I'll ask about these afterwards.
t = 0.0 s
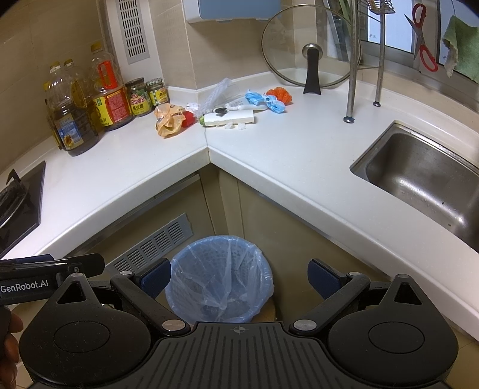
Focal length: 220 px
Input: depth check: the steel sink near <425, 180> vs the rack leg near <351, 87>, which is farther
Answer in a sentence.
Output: Of the two, the steel sink near <425, 180> and the rack leg near <351, 87>, the farther is the steel sink.
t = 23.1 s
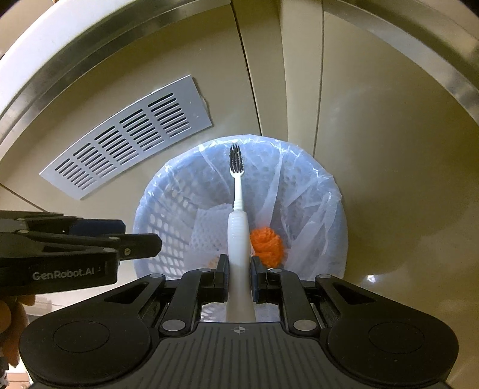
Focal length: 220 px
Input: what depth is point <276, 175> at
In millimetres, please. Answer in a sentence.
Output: Point <276, 175> sits 284 millimetres from the camera.
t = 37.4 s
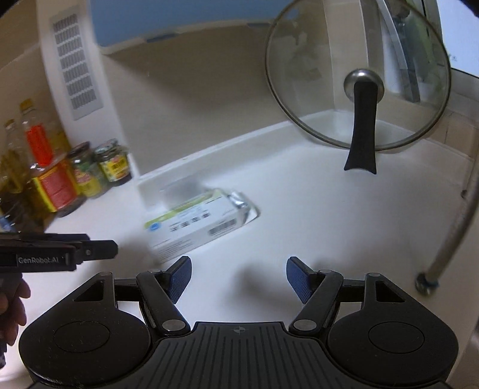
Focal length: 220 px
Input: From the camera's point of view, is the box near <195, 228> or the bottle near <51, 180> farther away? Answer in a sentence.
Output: Of the bottle near <51, 180> and the box near <195, 228>, the one sitting further away is the bottle.
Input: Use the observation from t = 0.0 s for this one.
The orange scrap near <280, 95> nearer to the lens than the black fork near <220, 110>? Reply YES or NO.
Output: NO.
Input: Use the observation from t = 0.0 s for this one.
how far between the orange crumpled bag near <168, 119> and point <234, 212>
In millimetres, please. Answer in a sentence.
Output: The real-world distance between the orange crumpled bag near <168, 119> and point <234, 212> is approximately 270 millimetres.
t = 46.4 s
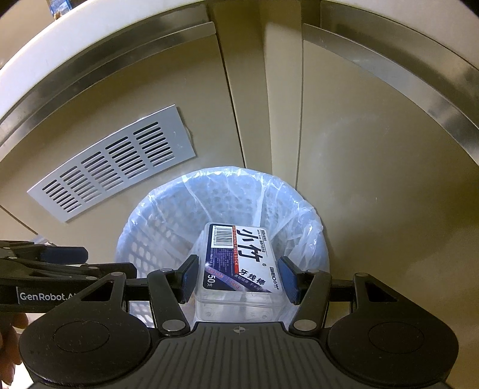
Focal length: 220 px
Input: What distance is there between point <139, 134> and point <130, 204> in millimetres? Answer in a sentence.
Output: Point <139, 134> and point <130, 204> are 116 millimetres apart.
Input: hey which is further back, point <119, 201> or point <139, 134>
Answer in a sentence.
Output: Out of point <119, 201> and point <139, 134>, the one further from the camera is point <119, 201>.
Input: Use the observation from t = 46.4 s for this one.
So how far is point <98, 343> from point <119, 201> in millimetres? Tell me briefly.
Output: Straight-line distance, point <98, 343> to point <119, 201>: 273 millimetres.
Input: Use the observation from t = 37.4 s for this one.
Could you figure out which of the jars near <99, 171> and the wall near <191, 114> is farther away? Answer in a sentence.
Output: Of the jars near <99, 171> and the wall near <191, 114>, the more distant from the viewpoint is the jars.
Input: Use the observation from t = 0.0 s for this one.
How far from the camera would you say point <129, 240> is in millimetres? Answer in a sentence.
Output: The picture puts point <129, 240> at a depth of 425 millimetres.
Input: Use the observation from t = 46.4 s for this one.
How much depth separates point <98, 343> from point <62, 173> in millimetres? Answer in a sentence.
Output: The depth gap between point <98, 343> and the farther point <62, 173> is 164 millimetres.
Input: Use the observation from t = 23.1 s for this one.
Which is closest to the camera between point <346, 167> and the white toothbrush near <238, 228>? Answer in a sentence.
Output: Checking point <346, 167> against the white toothbrush near <238, 228>, the one with less depth is the white toothbrush near <238, 228>.
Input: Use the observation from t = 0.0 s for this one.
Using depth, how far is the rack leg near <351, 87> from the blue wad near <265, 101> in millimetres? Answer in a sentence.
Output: The vector from the rack leg near <351, 87> to the blue wad near <265, 101> has a length of 217 millimetres.
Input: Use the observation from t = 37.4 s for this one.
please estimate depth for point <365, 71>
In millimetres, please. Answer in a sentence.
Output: Point <365, 71> lies at roughly 239 millimetres from the camera.
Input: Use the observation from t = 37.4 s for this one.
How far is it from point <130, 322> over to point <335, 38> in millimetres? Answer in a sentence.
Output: The distance separating point <130, 322> and point <335, 38> is roughly 578 millimetres.
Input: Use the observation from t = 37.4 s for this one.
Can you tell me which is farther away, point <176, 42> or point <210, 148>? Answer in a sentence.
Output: Given point <176, 42> and point <210, 148>, the farther one from the lens is point <210, 148>.
